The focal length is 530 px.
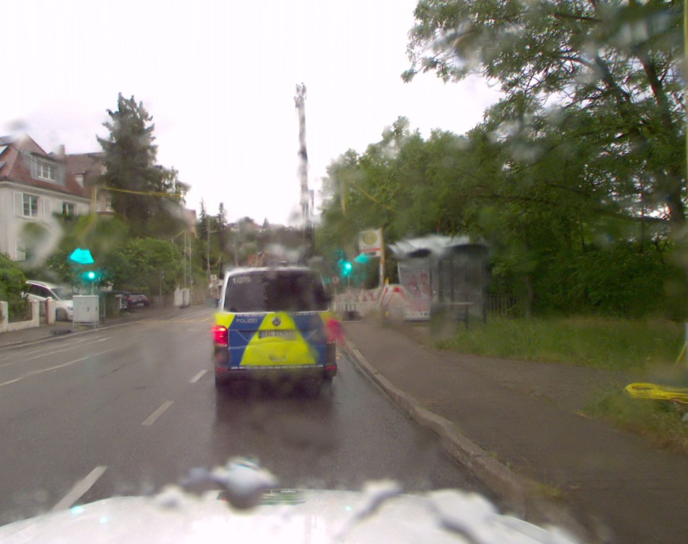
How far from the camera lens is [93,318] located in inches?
818

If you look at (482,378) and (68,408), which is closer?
(68,408)

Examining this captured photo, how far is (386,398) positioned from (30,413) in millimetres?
4845

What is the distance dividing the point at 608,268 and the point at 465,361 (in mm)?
7341

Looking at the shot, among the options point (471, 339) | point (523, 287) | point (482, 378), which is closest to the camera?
point (482, 378)

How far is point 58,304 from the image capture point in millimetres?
24092

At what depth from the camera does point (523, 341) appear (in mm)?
11648

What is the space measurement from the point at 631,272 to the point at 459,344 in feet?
24.0

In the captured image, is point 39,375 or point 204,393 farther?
point 39,375

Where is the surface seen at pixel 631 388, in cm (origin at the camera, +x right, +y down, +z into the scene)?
(267, 111, 568)

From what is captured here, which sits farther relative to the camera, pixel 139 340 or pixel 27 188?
pixel 27 188

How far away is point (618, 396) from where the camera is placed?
556 cm

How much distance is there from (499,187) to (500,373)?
6297mm

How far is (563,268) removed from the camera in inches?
714

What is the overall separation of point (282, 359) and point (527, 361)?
5.12 meters

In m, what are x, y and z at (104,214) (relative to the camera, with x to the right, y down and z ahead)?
(-26.14, -6.12, 54.30)

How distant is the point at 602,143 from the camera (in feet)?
44.4

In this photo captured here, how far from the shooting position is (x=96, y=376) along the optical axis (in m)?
9.10

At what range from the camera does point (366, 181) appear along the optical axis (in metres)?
31.9

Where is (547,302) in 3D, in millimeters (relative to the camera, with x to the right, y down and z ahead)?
(6803, 1089, 20179)

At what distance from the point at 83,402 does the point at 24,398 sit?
96cm

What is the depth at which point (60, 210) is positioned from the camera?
35623 millimetres

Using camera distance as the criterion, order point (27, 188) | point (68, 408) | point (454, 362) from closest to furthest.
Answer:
point (68, 408)
point (454, 362)
point (27, 188)
